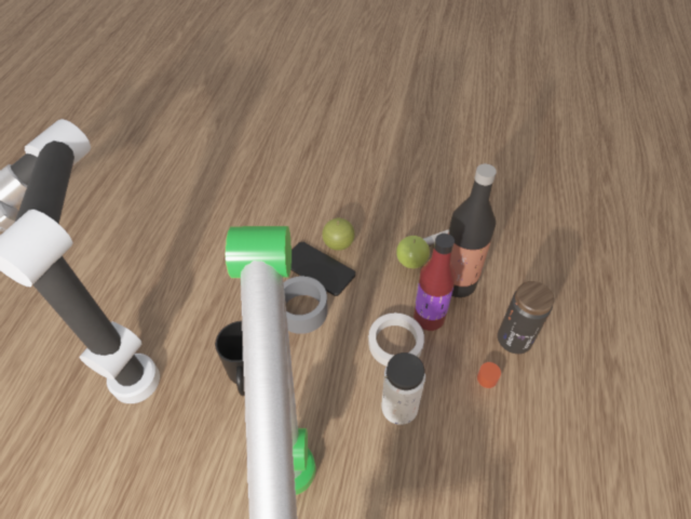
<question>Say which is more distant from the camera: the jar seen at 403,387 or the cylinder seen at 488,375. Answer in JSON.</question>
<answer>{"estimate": "cylinder"}</answer>
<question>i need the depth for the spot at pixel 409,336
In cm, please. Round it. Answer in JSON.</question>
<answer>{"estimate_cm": 98}</answer>
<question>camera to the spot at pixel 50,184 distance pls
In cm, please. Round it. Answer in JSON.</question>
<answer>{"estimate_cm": 70}</answer>
